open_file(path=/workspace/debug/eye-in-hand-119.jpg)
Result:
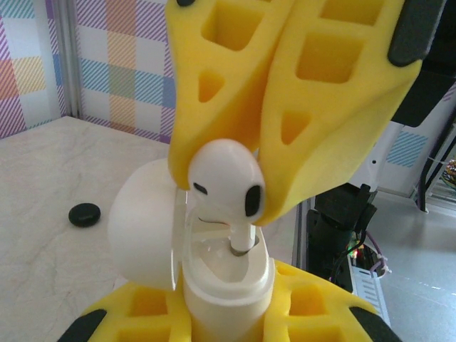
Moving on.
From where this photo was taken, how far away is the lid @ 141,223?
2 in
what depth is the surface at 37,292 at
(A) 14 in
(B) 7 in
(A)
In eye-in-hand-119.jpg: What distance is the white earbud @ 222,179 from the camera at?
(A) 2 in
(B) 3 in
(A)
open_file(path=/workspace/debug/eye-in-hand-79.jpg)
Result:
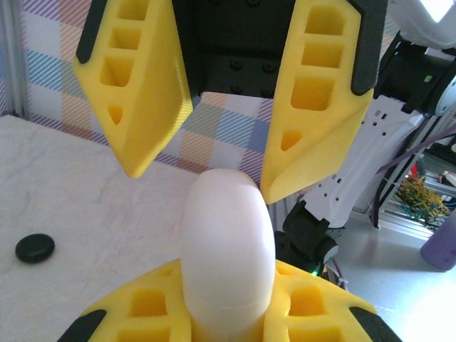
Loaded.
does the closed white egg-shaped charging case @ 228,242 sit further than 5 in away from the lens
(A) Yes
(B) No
(B)
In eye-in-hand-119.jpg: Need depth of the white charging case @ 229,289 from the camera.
2 in
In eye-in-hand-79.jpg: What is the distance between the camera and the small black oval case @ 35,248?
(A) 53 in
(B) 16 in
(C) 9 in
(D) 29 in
(B)
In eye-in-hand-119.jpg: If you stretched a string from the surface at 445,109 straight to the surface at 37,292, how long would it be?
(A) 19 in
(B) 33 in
(B)
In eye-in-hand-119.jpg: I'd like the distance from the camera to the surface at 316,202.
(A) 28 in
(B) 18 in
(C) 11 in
(B)
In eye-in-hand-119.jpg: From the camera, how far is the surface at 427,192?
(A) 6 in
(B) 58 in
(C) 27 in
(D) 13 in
(C)
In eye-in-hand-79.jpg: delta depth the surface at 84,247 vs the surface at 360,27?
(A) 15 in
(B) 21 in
(A)
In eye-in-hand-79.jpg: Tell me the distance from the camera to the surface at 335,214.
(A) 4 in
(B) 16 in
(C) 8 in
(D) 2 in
(B)
